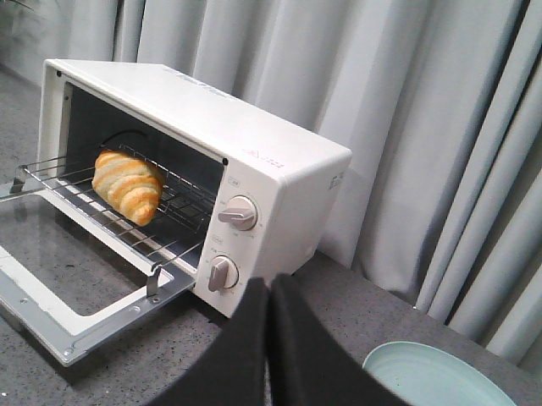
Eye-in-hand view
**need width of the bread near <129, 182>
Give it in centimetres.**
8.7 cm

